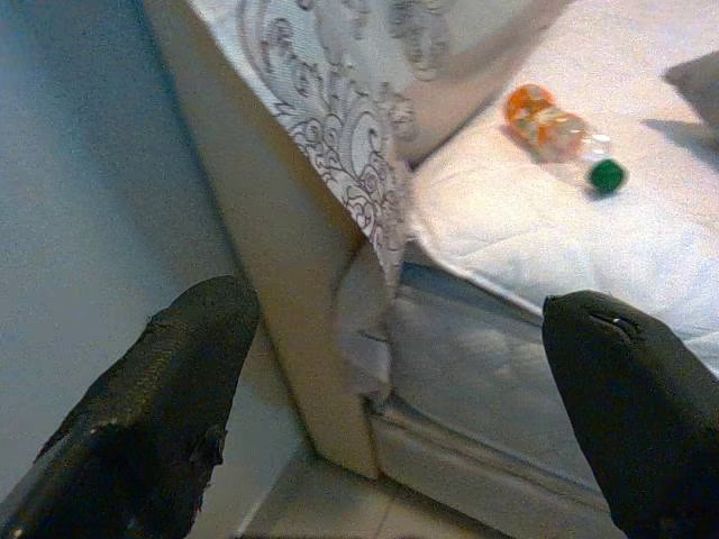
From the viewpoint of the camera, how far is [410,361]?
0.538 metres

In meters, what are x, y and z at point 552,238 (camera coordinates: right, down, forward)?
(0.174, -0.030, 0.419)

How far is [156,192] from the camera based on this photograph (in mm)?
438

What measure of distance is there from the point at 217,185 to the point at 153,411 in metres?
0.424

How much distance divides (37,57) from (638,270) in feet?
1.634

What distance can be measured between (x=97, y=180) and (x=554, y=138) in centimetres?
43.4

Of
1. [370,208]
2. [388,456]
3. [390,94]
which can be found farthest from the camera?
[388,456]

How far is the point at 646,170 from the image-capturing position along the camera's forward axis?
1.507ft

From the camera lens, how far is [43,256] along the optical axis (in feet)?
1.213

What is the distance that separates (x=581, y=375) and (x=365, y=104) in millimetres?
303

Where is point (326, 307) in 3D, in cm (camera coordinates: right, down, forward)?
(-4.0, 4.0, 51.1)

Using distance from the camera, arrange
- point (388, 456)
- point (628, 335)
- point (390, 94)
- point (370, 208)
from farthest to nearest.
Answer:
point (388, 456)
point (390, 94)
point (370, 208)
point (628, 335)

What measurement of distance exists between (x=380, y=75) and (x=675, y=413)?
44.5 centimetres

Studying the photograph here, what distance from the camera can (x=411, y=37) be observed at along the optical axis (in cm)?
48.1

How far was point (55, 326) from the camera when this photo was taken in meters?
0.392

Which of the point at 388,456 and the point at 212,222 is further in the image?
the point at 388,456

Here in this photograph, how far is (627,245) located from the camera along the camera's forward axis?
402 millimetres

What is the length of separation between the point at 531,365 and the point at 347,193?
0.836 ft

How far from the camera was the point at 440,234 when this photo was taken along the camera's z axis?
44.1cm

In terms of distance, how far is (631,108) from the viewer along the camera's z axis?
21.95 inches

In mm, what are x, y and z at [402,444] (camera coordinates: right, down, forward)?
(58, 246, 652)

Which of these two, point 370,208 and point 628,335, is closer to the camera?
point 628,335

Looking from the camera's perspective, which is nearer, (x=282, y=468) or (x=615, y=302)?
(x=615, y=302)
